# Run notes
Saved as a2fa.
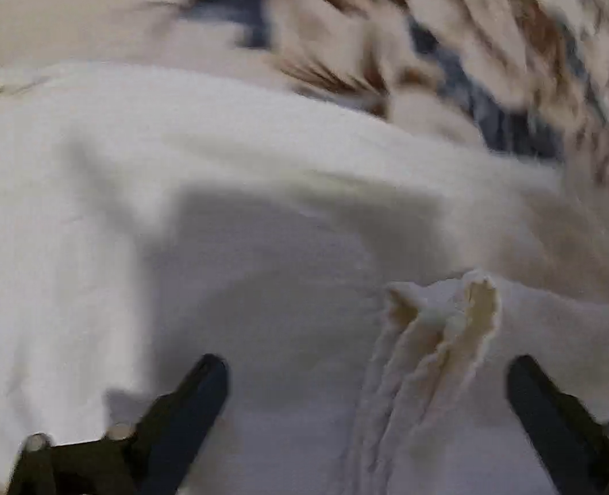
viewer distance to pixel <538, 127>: 19 cm
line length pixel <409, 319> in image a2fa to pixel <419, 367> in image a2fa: 2 cm
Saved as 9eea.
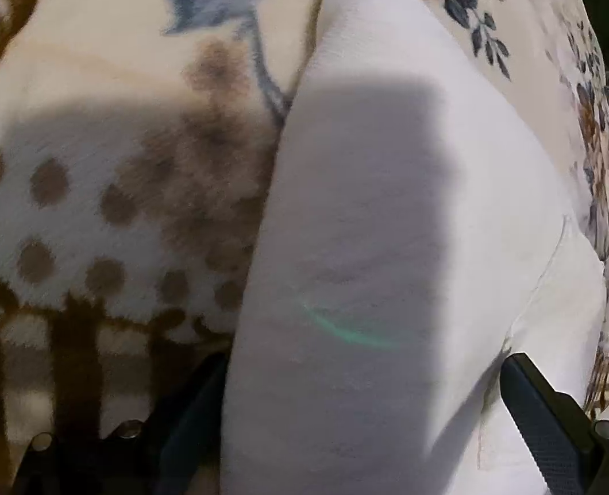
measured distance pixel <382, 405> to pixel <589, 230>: 31 cm
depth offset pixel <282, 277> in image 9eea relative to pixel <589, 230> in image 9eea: -16 cm
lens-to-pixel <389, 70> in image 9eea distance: 8 cm
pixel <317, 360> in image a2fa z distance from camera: 14 cm
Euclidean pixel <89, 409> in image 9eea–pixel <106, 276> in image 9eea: 4 cm
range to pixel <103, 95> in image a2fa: 14 cm
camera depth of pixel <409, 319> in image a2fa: 15 cm
